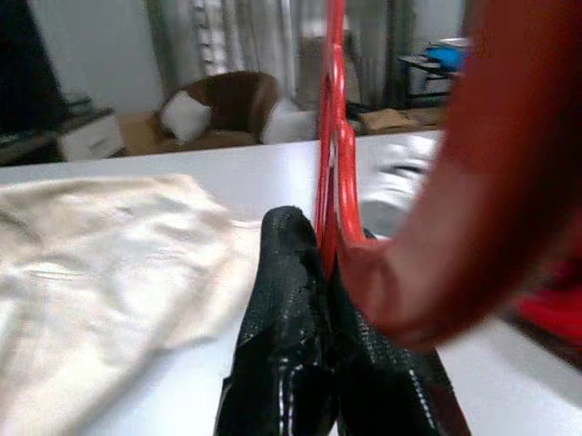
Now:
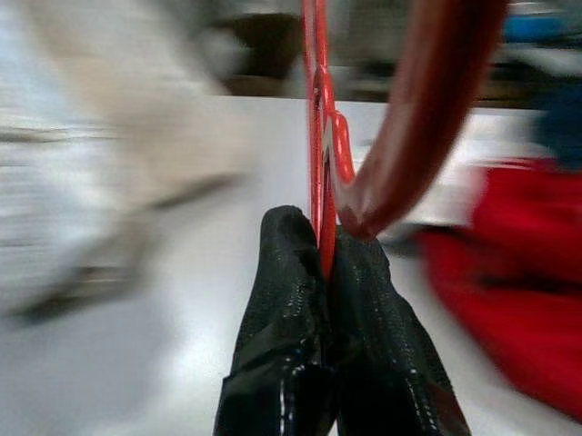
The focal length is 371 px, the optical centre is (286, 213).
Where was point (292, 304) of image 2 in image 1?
on the gripper
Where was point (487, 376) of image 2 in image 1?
[566, 376]
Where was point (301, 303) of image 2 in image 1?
on the gripper
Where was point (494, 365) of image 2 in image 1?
[566, 363]
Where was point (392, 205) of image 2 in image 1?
on the gripper
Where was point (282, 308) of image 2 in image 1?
on the gripper
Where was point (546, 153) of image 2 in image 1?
hidden
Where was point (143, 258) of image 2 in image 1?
[174, 323]
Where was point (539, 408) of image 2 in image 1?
out of view
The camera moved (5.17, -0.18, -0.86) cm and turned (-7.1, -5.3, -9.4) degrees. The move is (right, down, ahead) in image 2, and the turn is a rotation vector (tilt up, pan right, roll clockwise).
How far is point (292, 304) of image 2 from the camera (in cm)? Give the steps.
Same point in image 1: it moves with the camera, so can't triangulate
Depth by eye ≈ 6.1 cm
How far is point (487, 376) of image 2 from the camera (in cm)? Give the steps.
Same point in image 1: (566, 376)
Lens distortion: small
With the camera's turn undone = (566, 376) rotated by (7.1, 5.3, 9.4) degrees = (578, 380)
Disparity in x = 578 − 487 = 91 px
Pixels from centre = 578 − 286 = 292 px
Depth = (focal length × move right − pixels from centre × move ahead) / disparity = (371 × 5.17 − 292 × (-0.86)) / 91 = (1918.07 − (-251.12)) / 91 = 2169.19 / 91 = 23.8 cm
